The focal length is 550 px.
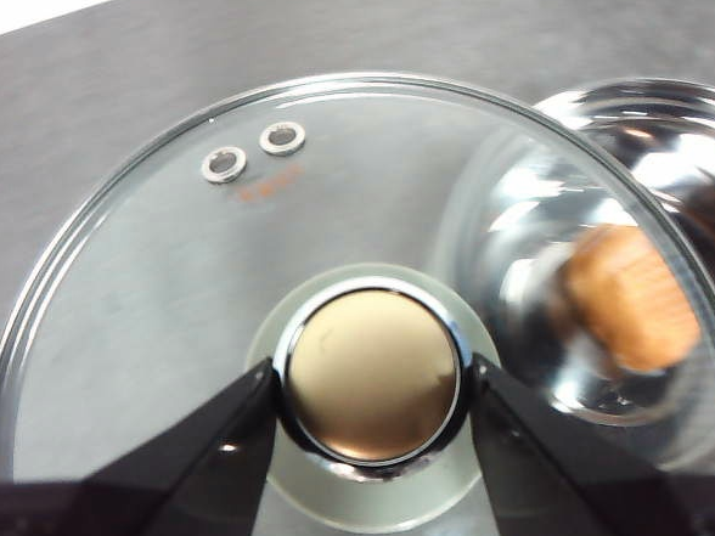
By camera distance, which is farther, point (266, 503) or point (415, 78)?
point (266, 503)

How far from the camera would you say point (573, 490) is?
0.08 metres

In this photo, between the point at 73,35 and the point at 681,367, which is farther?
the point at 73,35

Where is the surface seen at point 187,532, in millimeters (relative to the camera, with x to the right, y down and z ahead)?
(-24, 38, 81)

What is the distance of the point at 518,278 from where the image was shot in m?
0.31

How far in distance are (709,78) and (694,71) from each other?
0.01 meters

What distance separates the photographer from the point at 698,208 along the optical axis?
345 millimetres

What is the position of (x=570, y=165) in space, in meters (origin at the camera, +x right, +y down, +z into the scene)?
(0.072, -0.034, 0.183)

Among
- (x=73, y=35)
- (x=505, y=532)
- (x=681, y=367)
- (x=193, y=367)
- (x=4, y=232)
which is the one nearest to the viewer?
(x=505, y=532)

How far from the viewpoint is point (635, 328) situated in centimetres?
30.6

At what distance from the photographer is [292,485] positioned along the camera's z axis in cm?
12.6

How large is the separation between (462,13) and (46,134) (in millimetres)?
381

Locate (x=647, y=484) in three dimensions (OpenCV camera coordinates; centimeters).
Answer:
(3.2, 2.4, 6.0)

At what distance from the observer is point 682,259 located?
16.8cm

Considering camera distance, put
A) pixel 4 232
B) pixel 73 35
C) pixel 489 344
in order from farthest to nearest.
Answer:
1. pixel 73 35
2. pixel 4 232
3. pixel 489 344

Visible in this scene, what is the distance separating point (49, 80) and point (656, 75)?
53.1 cm

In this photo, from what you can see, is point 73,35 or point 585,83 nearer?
point 585,83

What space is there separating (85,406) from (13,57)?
0.34m

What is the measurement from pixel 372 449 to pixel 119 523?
5.7 cm

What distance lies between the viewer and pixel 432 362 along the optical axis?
11.6 cm

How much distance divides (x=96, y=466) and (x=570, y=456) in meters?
0.37

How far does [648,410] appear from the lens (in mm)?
308

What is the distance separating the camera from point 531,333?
31.9 cm
